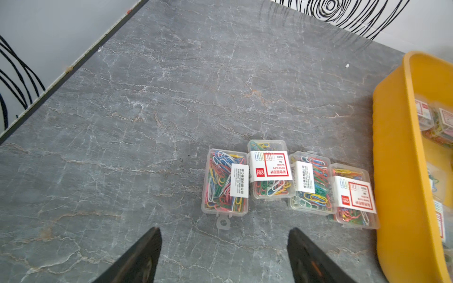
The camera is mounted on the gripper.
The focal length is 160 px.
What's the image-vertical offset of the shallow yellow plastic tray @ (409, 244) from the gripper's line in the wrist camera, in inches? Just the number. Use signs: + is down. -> 2.5
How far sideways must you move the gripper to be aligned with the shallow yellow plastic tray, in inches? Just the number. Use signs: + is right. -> 7.1
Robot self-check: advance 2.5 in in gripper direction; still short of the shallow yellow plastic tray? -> no
